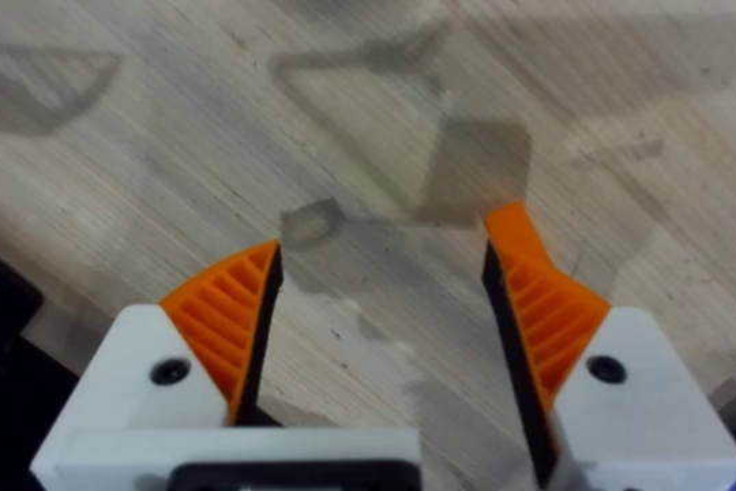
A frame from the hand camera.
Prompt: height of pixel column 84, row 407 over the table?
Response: roughly 16.7 centimetres

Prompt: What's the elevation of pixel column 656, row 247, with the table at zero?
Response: roughly 0.0 centimetres

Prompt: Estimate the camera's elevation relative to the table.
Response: roughly 24.7 centimetres

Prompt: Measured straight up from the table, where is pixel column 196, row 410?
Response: roughly 16.5 centimetres

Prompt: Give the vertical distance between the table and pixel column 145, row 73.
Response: roughly 0.0 centimetres

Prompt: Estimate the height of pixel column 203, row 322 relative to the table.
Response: roughly 13.3 centimetres

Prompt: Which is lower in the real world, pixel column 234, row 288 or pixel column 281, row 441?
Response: pixel column 234, row 288

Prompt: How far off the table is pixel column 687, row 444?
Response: roughly 16.1 centimetres

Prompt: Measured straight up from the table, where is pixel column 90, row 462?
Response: roughly 18.1 centimetres

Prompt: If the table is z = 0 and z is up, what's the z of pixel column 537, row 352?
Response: roughly 13.5 centimetres

